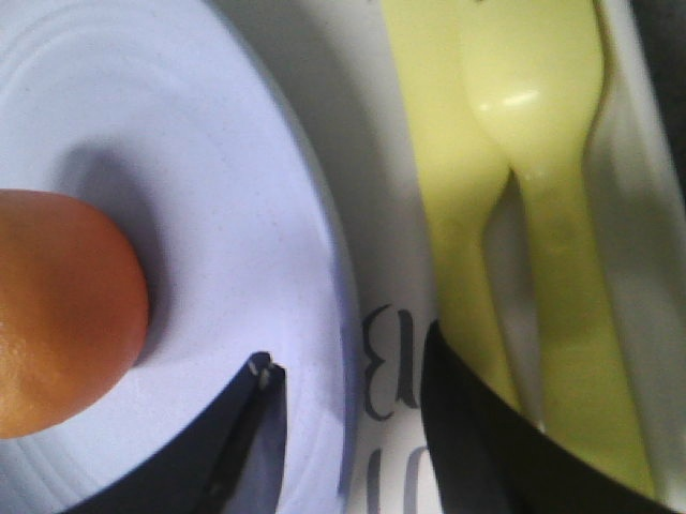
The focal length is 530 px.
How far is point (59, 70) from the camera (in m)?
0.179
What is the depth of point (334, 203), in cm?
13.6
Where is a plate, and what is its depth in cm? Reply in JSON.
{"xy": [142, 111], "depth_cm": 16.2}
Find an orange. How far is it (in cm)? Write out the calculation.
Position in the image: (72, 281)
Opposite edges: (73, 198), (73, 414)
Size in the image = 414 - 198 = 216 px
Actual size: about 6.0 cm
Distance = focal length * actual size / size in the image = 530 * 6.0 / 216 = 14.7 cm
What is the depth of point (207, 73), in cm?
14.6
